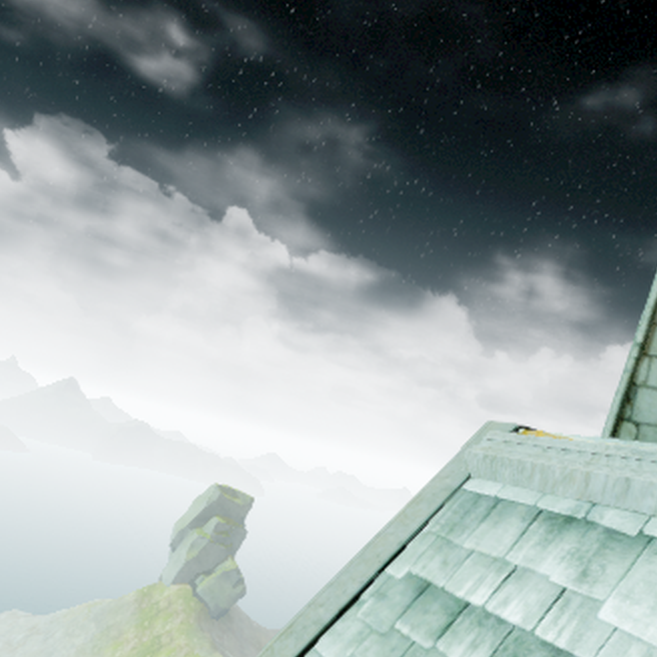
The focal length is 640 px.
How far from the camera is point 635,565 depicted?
4355 millimetres

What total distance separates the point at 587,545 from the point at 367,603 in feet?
7.50

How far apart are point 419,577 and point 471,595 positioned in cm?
74

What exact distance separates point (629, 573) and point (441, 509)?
250 centimetres

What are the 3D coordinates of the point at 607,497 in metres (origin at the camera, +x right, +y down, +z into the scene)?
(2.40, 1.46, 5.12)

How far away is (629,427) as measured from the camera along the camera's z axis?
263 inches

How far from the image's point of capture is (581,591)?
4.47 m

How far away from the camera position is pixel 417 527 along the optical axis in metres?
6.53

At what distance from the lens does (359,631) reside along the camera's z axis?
18.7 ft

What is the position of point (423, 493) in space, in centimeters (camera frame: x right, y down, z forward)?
(112, 193, 707)

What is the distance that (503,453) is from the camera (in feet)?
21.7

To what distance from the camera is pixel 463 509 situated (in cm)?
638

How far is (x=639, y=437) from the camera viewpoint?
261 inches

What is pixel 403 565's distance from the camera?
6.17 m

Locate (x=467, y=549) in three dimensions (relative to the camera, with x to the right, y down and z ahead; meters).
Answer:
(1.34, 2.13, 5.75)
